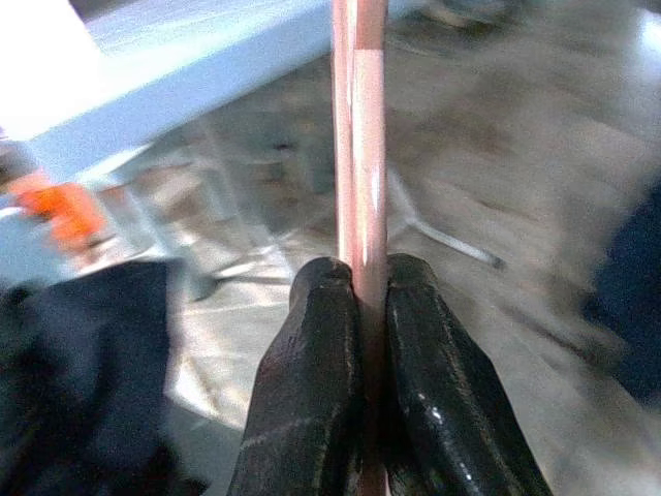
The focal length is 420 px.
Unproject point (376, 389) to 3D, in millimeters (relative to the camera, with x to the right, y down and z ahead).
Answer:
(7, 25, 73)

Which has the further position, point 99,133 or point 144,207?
point 144,207

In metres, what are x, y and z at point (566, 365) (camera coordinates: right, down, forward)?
(0.454, 0.228, 0.813)

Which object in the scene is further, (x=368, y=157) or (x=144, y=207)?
(x=144, y=207)

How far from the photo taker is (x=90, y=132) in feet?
1.070

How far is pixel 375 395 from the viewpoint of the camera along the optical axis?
7.3 cm

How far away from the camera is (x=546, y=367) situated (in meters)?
0.815

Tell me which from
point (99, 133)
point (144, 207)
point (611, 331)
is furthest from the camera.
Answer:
point (144, 207)

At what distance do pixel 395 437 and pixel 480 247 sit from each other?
3.311 ft

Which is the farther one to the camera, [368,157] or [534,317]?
[534,317]

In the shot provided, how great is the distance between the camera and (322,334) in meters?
0.064

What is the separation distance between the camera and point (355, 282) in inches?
3.00

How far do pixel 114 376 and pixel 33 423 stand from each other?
54 mm

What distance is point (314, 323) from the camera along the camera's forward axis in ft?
0.215

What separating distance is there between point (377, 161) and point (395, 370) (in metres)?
0.035

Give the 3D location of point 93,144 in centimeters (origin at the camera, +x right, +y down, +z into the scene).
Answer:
(-19.2, -8.3, 33.0)

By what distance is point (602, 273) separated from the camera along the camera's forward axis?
76.4cm

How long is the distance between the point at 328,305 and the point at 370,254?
0.041 feet

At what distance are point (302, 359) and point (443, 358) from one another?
0.068 ft

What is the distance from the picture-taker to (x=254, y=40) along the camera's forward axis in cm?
37.1

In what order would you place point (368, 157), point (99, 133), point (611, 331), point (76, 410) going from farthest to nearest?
point (611, 331), point (99, 133), point (76, 410), point (368, 157)

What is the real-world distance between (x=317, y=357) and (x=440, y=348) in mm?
18

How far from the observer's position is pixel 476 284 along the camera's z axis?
0.946 metres
